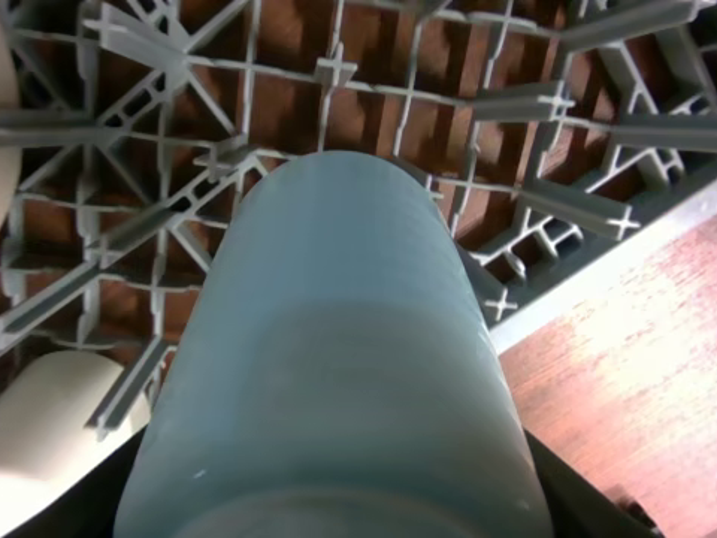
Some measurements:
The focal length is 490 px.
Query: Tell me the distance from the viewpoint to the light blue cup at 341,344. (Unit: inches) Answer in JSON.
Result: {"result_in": 2.7}
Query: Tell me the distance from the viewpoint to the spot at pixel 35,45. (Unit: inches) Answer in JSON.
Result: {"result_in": 8.7}
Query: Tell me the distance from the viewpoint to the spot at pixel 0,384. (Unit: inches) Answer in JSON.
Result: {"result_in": 10.2}
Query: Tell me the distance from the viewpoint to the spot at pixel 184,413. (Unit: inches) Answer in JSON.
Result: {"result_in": 2.6}
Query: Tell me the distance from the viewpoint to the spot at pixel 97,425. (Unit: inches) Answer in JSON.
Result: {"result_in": 7.4}
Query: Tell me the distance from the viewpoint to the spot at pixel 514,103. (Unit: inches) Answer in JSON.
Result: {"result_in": 7.6}
